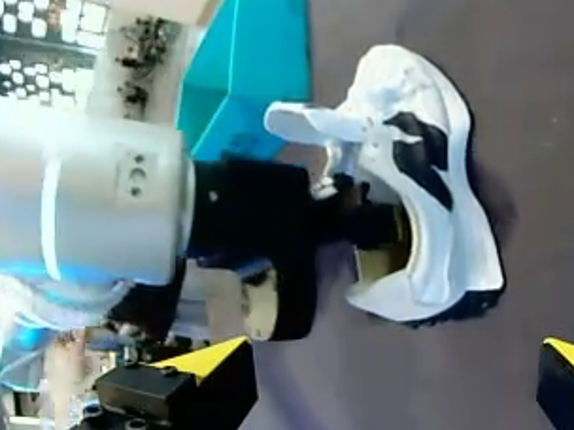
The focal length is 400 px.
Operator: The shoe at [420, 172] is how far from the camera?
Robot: Looks like 29.7 cm.
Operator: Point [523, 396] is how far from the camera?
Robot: Looks like 25.8 cm.
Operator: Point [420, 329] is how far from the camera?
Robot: Looks like 37.0 cm.
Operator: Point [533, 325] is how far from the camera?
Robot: Looks like 26.0 cm.
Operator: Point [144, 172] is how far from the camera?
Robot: Looks like 19.7 cm.
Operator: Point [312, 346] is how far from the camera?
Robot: Looks like 55.1 cm.
